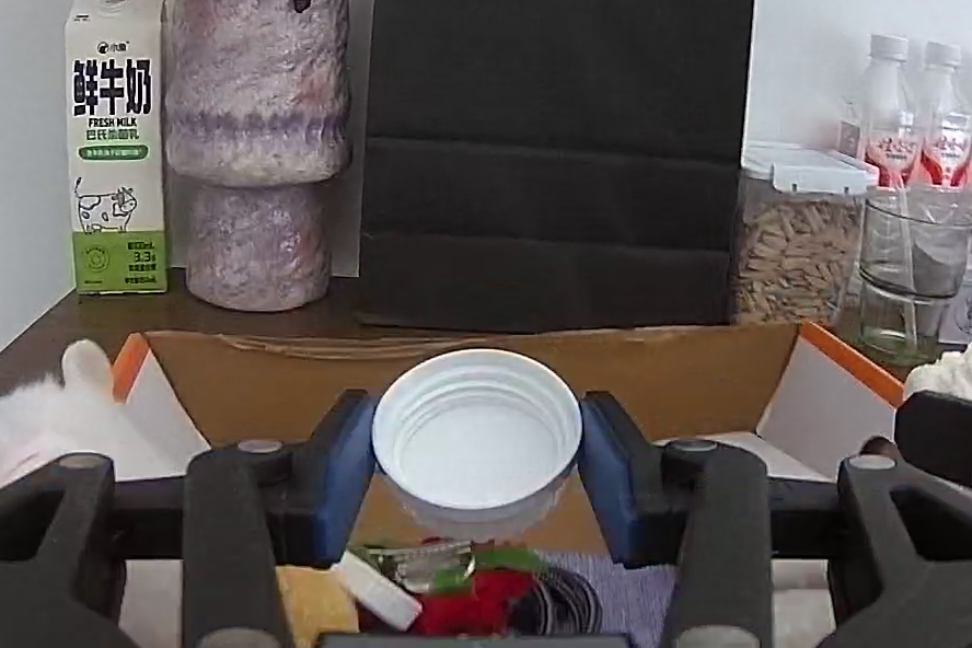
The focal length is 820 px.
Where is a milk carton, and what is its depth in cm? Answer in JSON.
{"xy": [117, 157], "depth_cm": 54.9}
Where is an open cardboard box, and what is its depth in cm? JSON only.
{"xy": [294, 385], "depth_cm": 35.9}
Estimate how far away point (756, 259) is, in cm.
56.7
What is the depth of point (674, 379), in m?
0.387
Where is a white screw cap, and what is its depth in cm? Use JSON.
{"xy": [478, 447], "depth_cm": 13.4}
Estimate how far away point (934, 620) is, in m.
0.057
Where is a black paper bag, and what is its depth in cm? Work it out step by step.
Pixel: (558, 91)
Edges: (368, 81), (747, 107)
Span in the image = √((747 − 368)² + (107 − 81)²) = 380 px
Real span ≈ 25.3 cm
Depth = focal length × real span / span in the image = 820 × 25.3 / 380 = 54.6 cm
